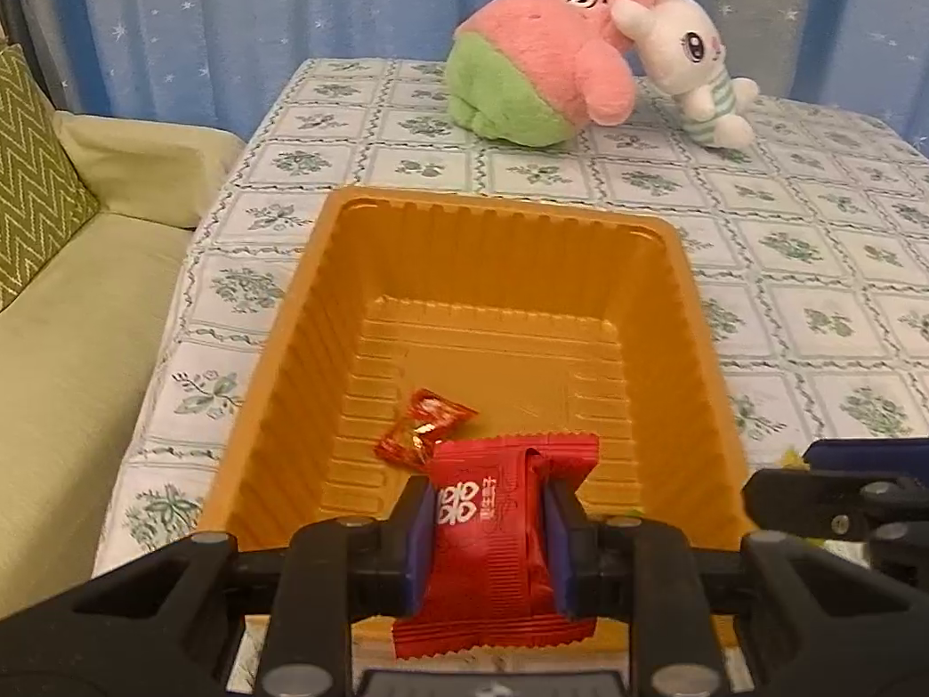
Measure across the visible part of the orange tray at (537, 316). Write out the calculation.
True span ≈ 21.6 cm
Edge pixels: (256, 368), (718, 367)
Span in the image = √((718 - 256)² + (368 - 367)²) = 462 px
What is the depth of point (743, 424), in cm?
37.0
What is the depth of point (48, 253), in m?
0.930
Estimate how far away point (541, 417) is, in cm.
36.1
